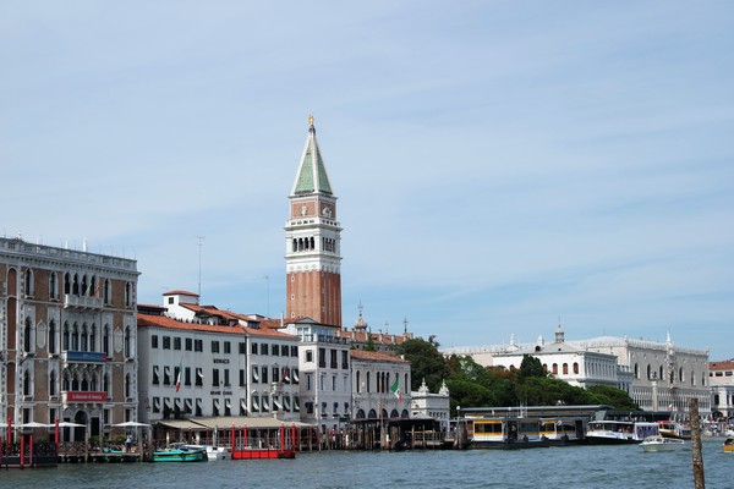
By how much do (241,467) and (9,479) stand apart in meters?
16.3

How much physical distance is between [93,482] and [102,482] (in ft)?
1.29

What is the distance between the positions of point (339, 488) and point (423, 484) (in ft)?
15.9

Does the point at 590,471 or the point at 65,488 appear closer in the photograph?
the point at 65,488

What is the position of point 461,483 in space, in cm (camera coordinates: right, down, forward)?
(450, 1134, 6688)

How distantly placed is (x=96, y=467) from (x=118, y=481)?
1201cm

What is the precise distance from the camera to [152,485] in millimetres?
63500

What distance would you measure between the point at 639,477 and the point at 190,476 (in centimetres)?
2274

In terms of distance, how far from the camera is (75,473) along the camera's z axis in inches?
2820

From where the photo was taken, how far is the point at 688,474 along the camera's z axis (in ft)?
241

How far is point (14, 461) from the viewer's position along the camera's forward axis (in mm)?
75750

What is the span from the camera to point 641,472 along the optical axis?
76.1 meters

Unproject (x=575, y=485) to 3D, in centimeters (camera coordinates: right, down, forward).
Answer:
(959, 1110, 6481)

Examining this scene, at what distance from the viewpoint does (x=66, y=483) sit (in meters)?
64.1

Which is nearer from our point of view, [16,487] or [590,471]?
[16,487]

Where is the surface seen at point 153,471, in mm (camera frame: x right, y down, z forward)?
(-11353, 12069, 75000)

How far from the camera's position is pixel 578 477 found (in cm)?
7100

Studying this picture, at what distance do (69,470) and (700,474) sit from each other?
44.5 meters

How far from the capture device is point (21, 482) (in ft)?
212

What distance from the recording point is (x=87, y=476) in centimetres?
6981
